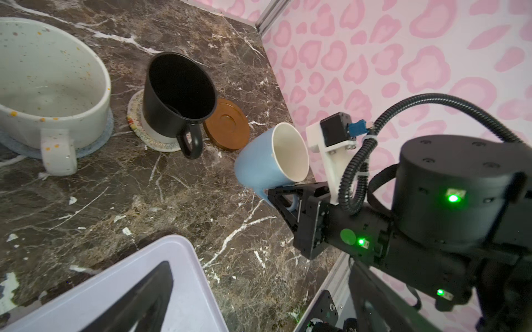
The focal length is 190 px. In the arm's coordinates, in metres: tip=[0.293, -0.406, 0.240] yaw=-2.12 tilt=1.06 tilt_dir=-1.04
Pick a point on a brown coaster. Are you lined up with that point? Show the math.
Brown coaster: at (226, 126)
Where the gripper would land if lowered straight down: (149, 262)
Error right in the image ≈ 0.092 m
Error up in the image ≈ 0.239 m
Image right, in the arm's axes = (cos(yaw), sin(yaw)) = (cos(-2.12), sin(-2.12)) = (-0.522, -0.853)
Image up, in the arm's axes = (-sin(yaw), cos(yaw)) = (0.853, -0.522)
Move = error right × image right + error up × image up = 0.092 × (-0.522, -0.853) + 0.239 × (0.853, -0.522) = (0.156, -0.203) m
Goal = tip + move = (0.293, -0.406) + (0.156, -0.203) = (0.449, -0.609) m
Length of the move = √(0.156² + (-0.203)²) = 0.256 m
Lined up (within 0.02 m)? 0.256 ≥ 0.02, so no
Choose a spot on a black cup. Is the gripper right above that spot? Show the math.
Black cup: at (180, 92)
Where the gripper would land if lowered straight down: (149, 262)
Error right in the image ≈ -0.016 m, after correcting for the viewing angle (in raw pixels, the point is right of the landing spot)
Error up in the image ≈ 0.229 m
Image right, in the arm's axes = (cos(yaw), sin(yaw)) = (cos(-2.12), sin(-2.12)) = (-0.522, -0.853)
Image up, in the arm's axes = (-sin(yaw), cos(yaw)) = (0.853, -0.522)
Move = error right × image right + error up × image up = -0.016 × (-0.522, -0.853) + 0.229 × (0.853, -0.522) = (0.204, -0.106) m
Goal = tip + move = (0.293, -0.406) + (0.204, -0.106) = (0.497, -0.512) m
Length of the move = √(0.204² + (-0.106)²) = 0.230 m
Lined up (within 0.02 m)? 0.230 ≥ 0.02, so no
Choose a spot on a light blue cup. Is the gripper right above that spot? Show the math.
Light blue cup: at (272, 160)
Where the gripper would land if lowered straight down: (149, 262)
Error right in the image ≈ 0.086 m
Error up in the image ≈ 0.112 m
Image right, in the arm's axes = (cos(yaw), sin(yaw)) = (cos(-2.12), sin(-2.12)) = (-0.522, -0.853)
Image up, in the arm's axes = (-sin(yaw), cos(yaw)) = (0.853, -0.522)
Move = error right × image right + error up × image up = 0.086 × (-0.522, -0.853) + 0.112 × (0.853, -0.522) = (0.051, -0.132) m
Goal = tip + move = (0.293, -0.406) + (0.051, -0.132) = (0.344, -0.538) m
Length of the move = √(0.051² + (-0.132)²) = 0.142 m
Lined up (within 0.02 m)? 0.142 ≥ 0.02, so no
